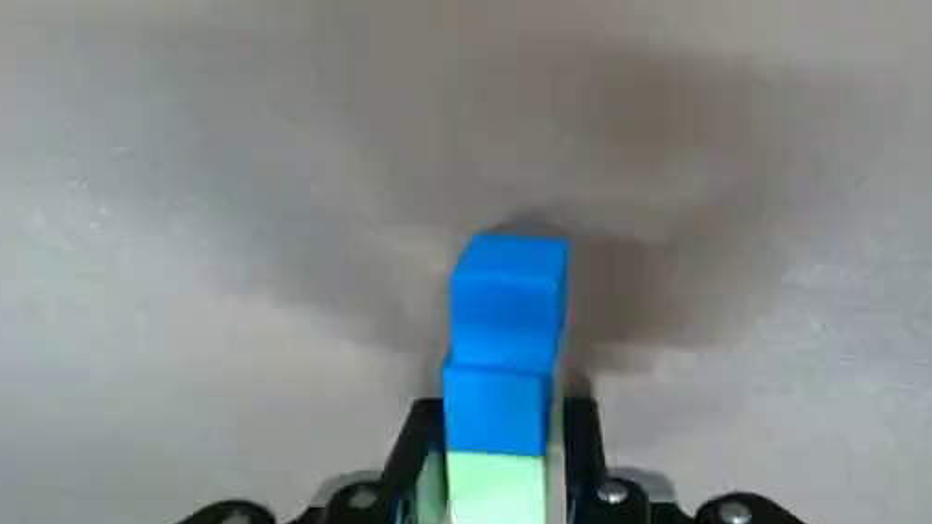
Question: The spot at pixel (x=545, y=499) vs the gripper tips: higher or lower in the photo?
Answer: In the photo, the spot at pixel (x=545, y=499) appears lower than the gripper tips.

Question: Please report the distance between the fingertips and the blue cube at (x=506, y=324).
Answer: Distance is 4.0 centimeters.

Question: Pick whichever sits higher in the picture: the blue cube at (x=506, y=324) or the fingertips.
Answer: In the picture, the blue cube at (x=506, y=324) appears higher than the fingertips.

